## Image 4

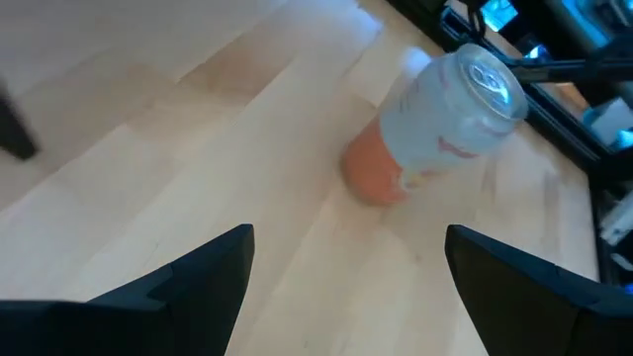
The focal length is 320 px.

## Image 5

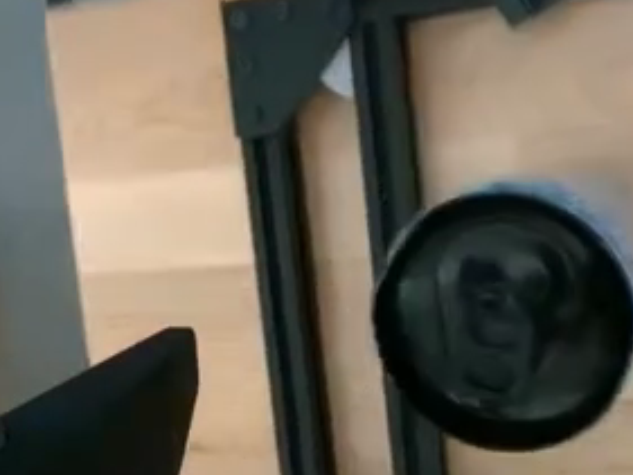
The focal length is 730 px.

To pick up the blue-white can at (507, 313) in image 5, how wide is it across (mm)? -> 54
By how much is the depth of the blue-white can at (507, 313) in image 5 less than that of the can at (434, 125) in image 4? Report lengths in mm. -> 38
